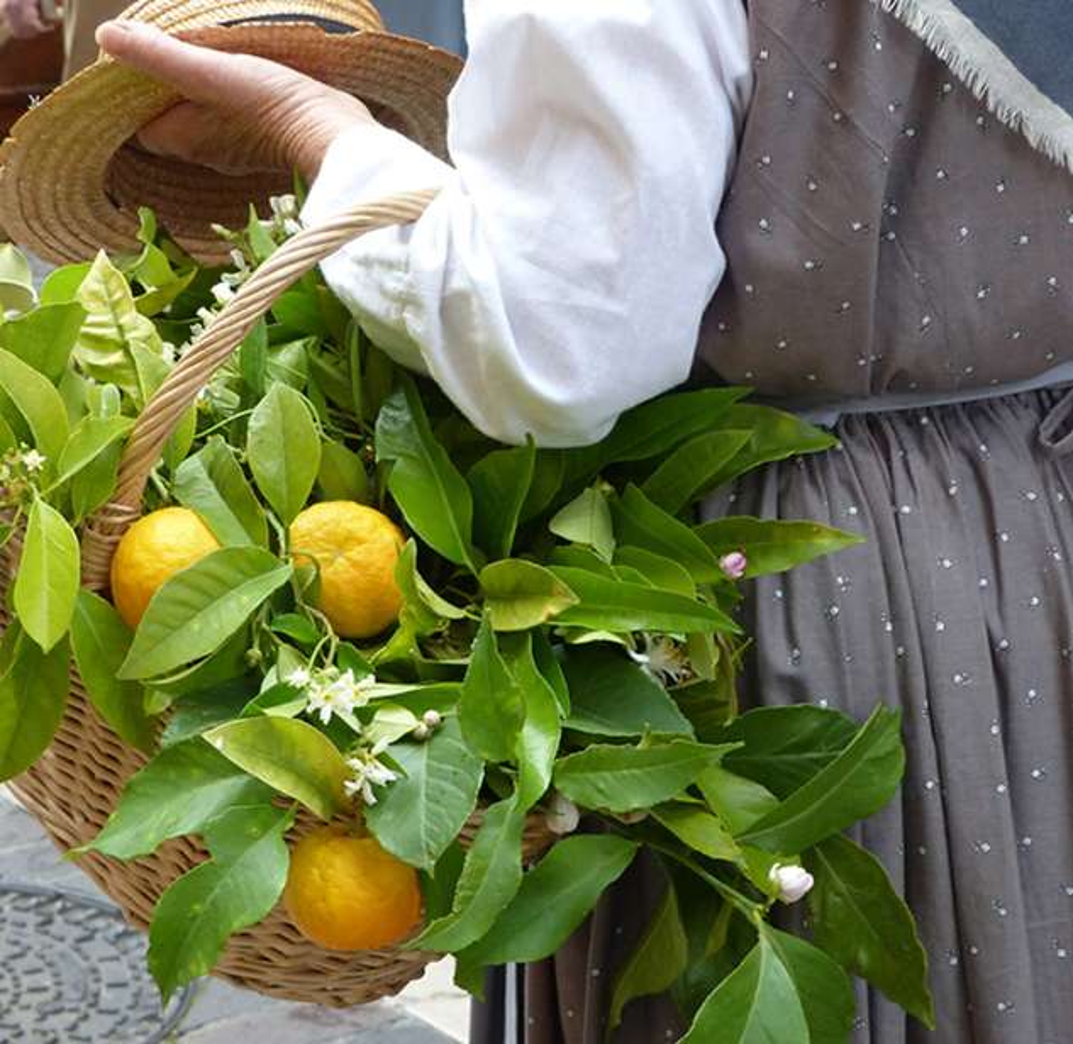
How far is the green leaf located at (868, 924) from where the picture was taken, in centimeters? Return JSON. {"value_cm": 150.0}
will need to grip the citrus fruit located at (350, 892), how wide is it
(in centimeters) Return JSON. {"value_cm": 7.3}
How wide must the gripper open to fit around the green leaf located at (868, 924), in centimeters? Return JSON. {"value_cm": 4.9}
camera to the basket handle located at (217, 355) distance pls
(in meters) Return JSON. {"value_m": 1.409}
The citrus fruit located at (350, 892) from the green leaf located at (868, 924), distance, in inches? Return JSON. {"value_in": 11.8}
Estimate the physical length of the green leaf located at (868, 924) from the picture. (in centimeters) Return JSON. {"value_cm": 11.7}
